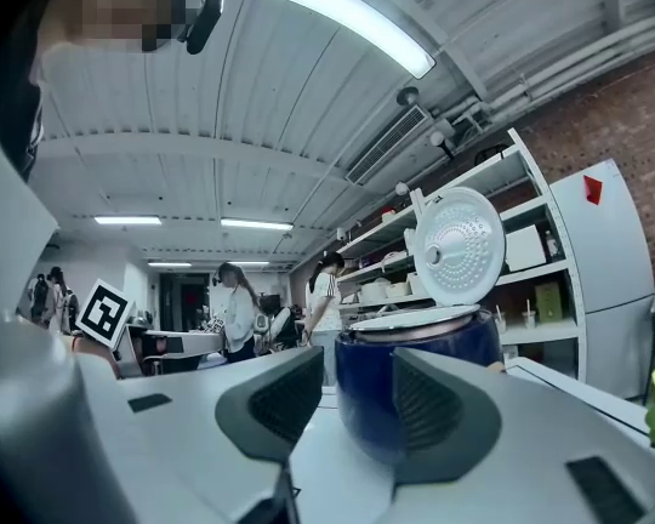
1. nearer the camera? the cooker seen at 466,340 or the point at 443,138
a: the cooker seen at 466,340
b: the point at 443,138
a
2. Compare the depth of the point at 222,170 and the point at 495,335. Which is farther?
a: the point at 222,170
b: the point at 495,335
a
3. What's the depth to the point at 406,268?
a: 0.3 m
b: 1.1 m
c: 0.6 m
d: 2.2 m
d
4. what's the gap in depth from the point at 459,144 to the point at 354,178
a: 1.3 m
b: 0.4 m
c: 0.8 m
c
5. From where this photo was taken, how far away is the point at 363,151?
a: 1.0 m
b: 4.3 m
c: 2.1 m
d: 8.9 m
c
